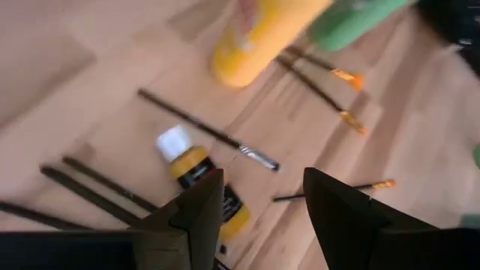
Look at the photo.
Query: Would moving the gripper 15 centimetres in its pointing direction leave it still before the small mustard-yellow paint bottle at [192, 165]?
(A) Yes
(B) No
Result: B
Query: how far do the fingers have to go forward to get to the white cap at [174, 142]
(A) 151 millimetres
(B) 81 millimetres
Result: B
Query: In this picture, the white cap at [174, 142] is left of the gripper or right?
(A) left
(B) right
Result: A
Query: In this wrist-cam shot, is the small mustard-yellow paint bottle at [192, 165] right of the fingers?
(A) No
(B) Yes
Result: A
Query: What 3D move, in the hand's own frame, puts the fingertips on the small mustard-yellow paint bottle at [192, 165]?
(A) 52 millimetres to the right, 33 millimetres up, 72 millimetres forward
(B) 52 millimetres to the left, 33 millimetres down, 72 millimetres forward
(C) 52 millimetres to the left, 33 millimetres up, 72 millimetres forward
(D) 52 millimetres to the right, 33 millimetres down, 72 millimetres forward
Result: B
